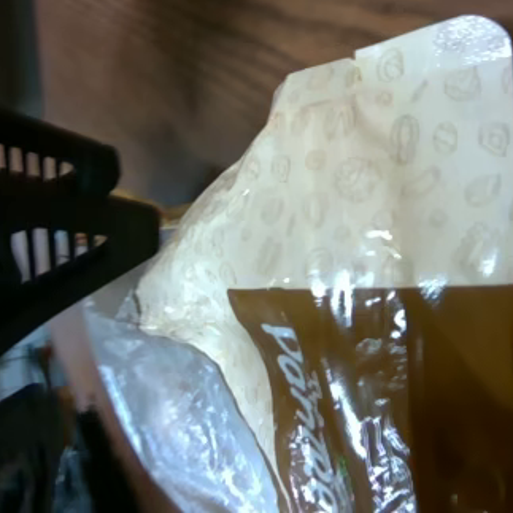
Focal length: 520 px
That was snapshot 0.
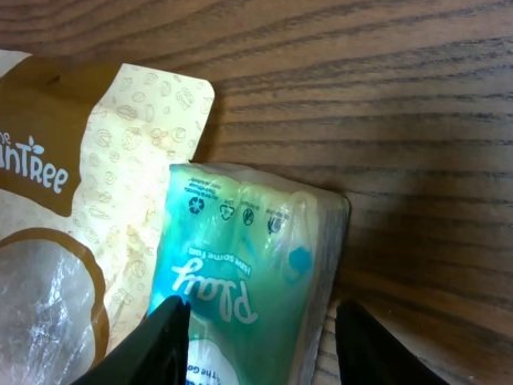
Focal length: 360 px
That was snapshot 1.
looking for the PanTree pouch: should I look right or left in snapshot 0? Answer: right
